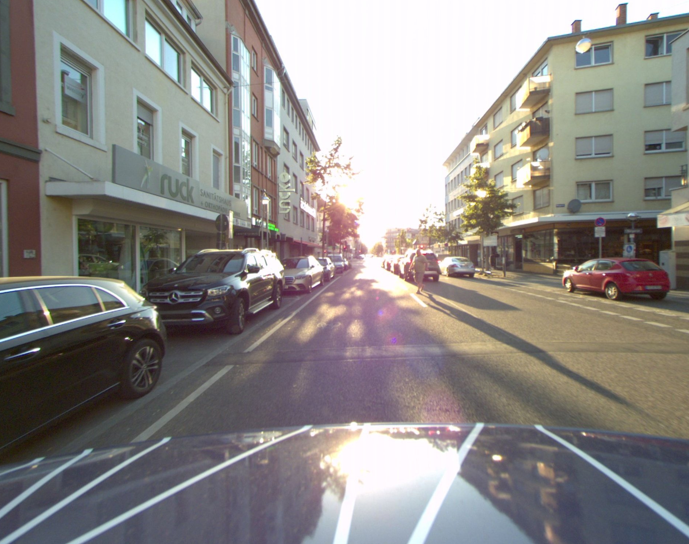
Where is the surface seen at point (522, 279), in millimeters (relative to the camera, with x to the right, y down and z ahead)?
(11657, 464, 20869)

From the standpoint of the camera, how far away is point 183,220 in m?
11.6

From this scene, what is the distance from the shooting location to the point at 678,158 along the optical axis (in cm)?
1938

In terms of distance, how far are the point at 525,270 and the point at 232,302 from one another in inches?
1032

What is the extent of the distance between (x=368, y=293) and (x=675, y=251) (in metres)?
12.7

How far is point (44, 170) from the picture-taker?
7542 millimetres

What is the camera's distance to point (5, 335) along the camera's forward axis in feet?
9.35

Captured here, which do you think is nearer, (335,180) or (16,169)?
(16,169)

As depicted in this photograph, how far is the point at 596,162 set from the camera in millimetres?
20911

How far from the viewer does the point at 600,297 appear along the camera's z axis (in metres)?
12.3

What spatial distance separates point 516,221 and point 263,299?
26.5 metres

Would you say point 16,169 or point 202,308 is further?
point 16,169

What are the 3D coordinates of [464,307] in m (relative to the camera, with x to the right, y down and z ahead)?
(3.61, 1.04, 9.71)

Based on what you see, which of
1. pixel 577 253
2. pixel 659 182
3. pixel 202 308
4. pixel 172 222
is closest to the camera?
pixel 202 308

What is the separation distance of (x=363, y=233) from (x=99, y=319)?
1488 inches

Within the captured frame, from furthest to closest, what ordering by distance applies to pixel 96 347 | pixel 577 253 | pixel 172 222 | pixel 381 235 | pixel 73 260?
1. pixel 381 235
2. pixel 577 253
3. pixel 172 222
4. pixel 73 260
5. pixel 96 347

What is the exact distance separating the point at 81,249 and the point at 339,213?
1781cm

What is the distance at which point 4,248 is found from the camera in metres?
6.86

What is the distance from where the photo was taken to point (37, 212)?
745 centimetres

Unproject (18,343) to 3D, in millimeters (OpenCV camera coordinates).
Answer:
(-2559, 561, 2875)

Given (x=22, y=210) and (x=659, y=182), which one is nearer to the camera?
(x=22, y=210)

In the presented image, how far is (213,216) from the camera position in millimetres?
12443

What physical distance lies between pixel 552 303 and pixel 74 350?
11926 mm
